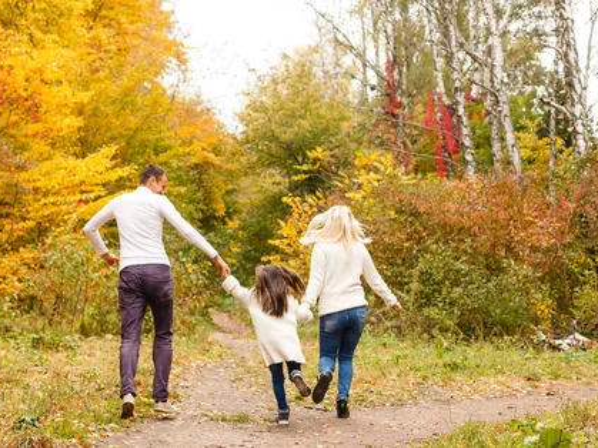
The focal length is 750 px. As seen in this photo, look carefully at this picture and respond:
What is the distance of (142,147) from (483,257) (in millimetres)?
10592

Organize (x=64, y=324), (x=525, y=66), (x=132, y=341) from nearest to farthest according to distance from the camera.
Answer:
(x=132, y=341)
(x=64, y=324)
(x=525, y=66)

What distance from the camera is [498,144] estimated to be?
19.0m

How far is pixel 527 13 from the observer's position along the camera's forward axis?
3210cm

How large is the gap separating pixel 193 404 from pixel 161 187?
219cm

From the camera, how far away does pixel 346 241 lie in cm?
675

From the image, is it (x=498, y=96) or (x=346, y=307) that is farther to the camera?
(x=498, y=96)

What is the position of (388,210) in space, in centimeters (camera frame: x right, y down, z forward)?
(185, -28, 1561)

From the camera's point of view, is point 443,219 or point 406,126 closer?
point 443,219

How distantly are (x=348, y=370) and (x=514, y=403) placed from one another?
2.24m

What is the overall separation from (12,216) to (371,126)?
1581cm

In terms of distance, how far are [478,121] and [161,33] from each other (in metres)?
13.6

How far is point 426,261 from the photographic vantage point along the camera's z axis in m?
14.2

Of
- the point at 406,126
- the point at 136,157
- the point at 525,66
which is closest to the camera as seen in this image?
the point at 136,157

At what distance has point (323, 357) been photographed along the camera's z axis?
6.60 meters

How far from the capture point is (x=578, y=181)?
45.5 feet

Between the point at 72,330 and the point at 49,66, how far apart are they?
606 centimetres

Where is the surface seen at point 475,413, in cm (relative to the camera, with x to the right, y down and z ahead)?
(169, 181, 728)

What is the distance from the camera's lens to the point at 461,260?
548 inches

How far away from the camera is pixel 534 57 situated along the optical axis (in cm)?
3435

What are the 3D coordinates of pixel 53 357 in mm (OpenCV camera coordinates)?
(-3125, 1701, 9392)

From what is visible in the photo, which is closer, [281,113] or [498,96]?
[498,96]

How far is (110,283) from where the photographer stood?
12797mm
